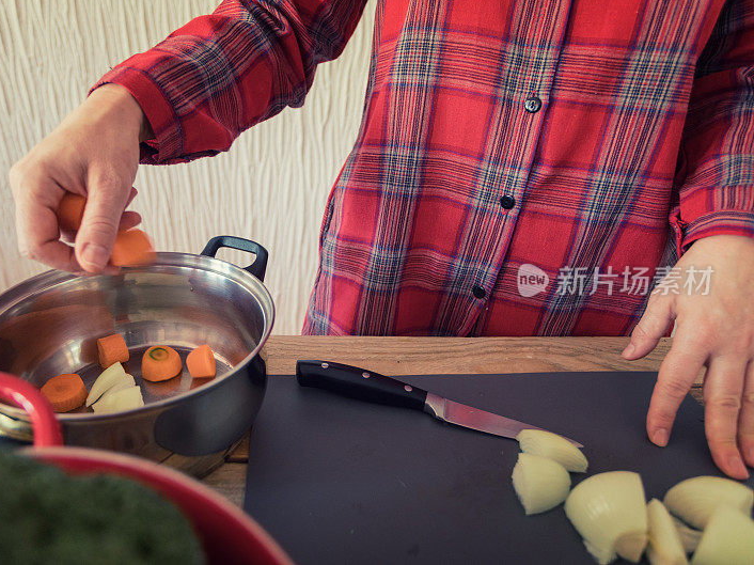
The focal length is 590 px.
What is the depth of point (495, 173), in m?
0.56
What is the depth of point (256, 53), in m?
0.52
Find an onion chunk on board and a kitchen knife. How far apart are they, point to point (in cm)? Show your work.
Onion chunk on board: at (539, 483), depth ≈ 37.9 cm
Kitchen knife: at (402, 396), depth ≈ 44.9 cm
Offset across the image ≈ 9.1 cm
Depth offset = 44.9 − 37.9 = 7.0 cm
Distance = √(offset across the image² + depth offset²) = √(9.1² + 7.0²) = 11.5 cm
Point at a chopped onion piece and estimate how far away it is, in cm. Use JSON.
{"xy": [610, 515], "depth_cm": 35.4}
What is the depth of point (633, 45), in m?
0.51
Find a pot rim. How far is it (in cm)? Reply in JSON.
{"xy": [60, 278], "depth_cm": 45.1}
